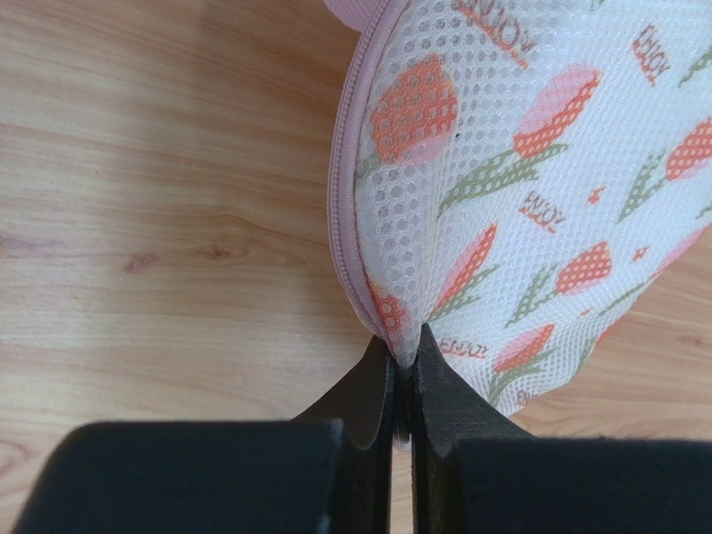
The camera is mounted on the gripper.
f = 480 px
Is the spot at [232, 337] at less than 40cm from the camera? yes
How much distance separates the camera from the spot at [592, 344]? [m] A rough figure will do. 0.18
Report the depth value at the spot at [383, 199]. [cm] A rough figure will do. 10
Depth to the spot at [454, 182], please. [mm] 115
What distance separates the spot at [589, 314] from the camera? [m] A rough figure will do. 0.17
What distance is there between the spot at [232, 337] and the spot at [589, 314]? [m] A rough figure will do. 0.13
